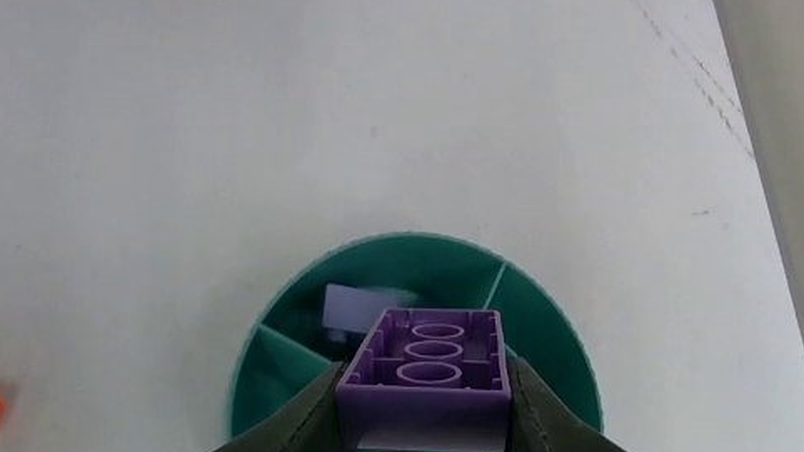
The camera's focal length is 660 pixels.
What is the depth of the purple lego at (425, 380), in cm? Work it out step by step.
True span ≈ 3.3 cm
Edge pixels: (341, 378), (508, 383)
Apparent span = sqrt((508 - 341)^2 + (383 - 378)^2) = 167 px
Distance = focal length * true span / apparent span = 660 * 3.3 / 167 = 13.0 cm
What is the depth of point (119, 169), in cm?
31.9
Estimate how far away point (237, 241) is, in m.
0.33
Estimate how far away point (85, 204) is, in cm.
30.9
